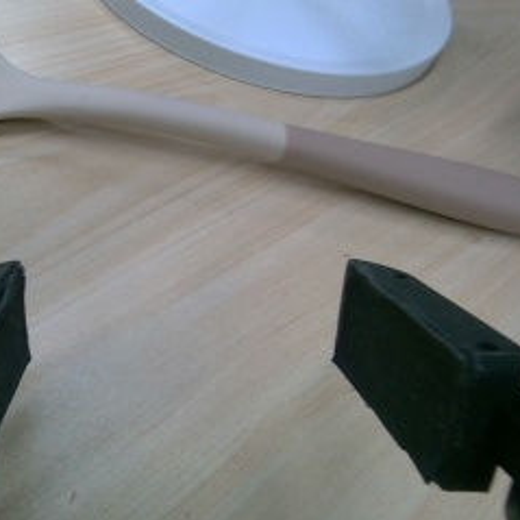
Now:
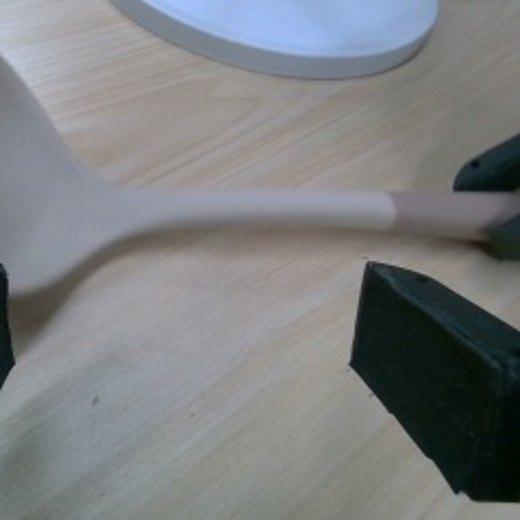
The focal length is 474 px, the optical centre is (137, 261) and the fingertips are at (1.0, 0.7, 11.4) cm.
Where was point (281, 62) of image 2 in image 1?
[283, 76]
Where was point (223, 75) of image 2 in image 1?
[224, 89]
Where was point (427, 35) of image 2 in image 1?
[440, 53]
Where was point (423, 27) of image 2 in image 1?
[437, 44]
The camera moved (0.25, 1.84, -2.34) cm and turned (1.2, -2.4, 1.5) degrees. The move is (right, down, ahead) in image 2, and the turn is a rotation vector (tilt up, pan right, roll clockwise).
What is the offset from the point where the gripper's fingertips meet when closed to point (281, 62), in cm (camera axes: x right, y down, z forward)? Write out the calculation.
In image 1: (283, 76)
Lens distortion: small
Without the rotation = (283, 76) rotated by (-1.2, 2.4, -1.5) degrees = (299, 81)
Parallax in y = 81 − 62 = 19 px
Pixels from centre = 81 − 261 = -180 px
Depth = (focal length × move down − pixels from centre × move ahead) ÷ parallax = (474 × 1.84 − (-180) × (-2.34)) ÷ 19 = (872.16 − 421.2) ÷ 19 = 450.96 ÷ 19 = 23.7 cm
Right of the camera ≈ 7.3 cm
Down from the camera ≈ -10.1 cm
Offset = (right, down, depth) − fingertips = (7.3, -10.1, 23.7) − (1.0, 0.7, 11.4) = (6.3, -10.8, 12.3) cm
Between the fingers? no
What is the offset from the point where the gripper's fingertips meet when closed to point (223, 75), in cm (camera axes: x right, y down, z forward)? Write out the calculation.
In image 1: (224, 89)
Lens distortion: small
Without the rotation = (224, 89) rotated by (-1.2, 2.4, -1.5) degrees = (240, 96)
Parallax in y = 96 − 75 = 21 px
Pixels from centre = 96 − 261 = -165 px
Depth = (focal length × move down − pixels from centre × move ahead) ÷ parallax = (474 × 1.84 − (-165) × (-2.34)) ÷ 21 = (872.16 − 386.1) ÷ 21 = 486.06 ÷ 21 = 23.1 cm
Right of the camera = (x − centre x) × depth ÷ focal length = (223 − 137) × 23.1 ÷ 474 = 4.2 cm
Down from the camera = (y − centre y) × depth ÷ focal length = (75 − 261) × 23.1 ÷ 474 = -9.1 cm
Offset = (right, down, depth) − fingertips = (4.2, -9.1, 23.1) − (1.0, 0.7, 11.4) = (3.2, -9.8, 11.7) cm
Between the fingers? no
